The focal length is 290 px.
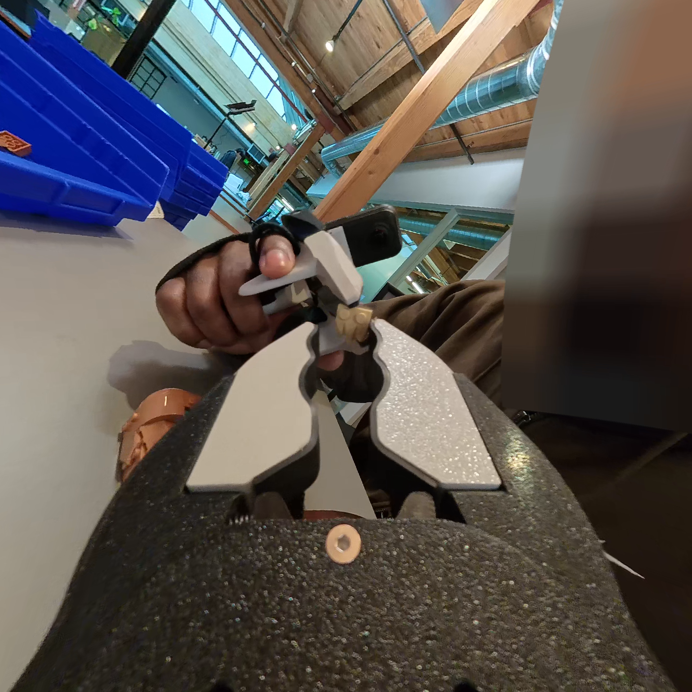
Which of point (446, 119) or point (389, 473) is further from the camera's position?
point (446, 119)

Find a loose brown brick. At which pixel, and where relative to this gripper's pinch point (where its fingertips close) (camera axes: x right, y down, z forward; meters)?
(13, 142), offset (-0.374, -0.220, 0.183)

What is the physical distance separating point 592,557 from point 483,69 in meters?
3.829

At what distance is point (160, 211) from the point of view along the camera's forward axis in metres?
0.555

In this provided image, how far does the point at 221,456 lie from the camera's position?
0.069 metres

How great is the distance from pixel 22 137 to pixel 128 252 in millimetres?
180

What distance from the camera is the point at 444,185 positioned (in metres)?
3.607

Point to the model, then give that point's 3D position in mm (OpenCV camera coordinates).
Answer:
(157, 423), at (-101, 41, 156)

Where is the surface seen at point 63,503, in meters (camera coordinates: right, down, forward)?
(-0.119, 0.066, 0.122)

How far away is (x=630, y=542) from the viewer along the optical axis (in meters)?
0.195

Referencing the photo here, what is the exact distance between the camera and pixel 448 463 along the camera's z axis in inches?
2.65

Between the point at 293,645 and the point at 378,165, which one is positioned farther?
the point at 378,165

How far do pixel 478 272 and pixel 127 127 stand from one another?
92.43 inches

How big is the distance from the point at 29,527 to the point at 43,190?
267 millimetres

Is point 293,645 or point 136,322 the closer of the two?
point 293,645

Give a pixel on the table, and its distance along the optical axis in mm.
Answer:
[56,337], 183 mm

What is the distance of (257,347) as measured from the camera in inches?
8.94

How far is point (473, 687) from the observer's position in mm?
36

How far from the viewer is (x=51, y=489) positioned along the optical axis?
0.402ft

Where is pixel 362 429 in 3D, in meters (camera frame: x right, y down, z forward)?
(0.021, 0.108, 0.374)
